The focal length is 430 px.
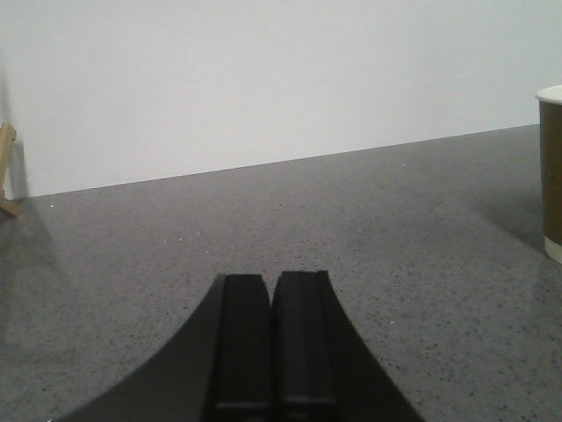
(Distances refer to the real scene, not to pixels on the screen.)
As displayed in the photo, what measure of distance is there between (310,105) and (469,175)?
273 mm

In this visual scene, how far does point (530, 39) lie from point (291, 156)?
16.93 inches

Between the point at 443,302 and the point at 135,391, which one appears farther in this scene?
the point at 443,302

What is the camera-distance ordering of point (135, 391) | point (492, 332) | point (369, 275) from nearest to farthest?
point (135, 391), point (492, 332), point (369, 275)

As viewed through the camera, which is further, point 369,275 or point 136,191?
point 136,191

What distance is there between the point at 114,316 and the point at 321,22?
1.735ft

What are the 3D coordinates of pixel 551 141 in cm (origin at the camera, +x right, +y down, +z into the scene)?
(21.0, -3.8, 32.5)

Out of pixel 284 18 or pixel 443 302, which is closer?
pixel 443 302

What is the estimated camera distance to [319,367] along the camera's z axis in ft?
0.254

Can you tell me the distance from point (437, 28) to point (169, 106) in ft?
1.455

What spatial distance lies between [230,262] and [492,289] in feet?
0.729

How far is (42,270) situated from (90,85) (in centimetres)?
33.9

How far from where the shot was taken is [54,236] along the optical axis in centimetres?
53.5

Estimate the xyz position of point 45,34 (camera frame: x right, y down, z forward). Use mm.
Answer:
(-335, -235, 650)

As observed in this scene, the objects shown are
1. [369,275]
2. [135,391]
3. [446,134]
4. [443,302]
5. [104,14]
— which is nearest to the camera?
[135,391]

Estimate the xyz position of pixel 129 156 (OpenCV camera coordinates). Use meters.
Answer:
(-0.232, -0.058, 0.715)

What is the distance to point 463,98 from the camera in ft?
2.386

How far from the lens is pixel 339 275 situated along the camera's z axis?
1.211 feet

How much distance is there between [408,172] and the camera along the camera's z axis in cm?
59.6

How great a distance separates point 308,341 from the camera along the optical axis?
0.084 m

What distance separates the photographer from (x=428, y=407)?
0.767 ft

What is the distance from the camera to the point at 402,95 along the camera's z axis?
2.356ft

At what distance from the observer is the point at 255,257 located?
0.417m
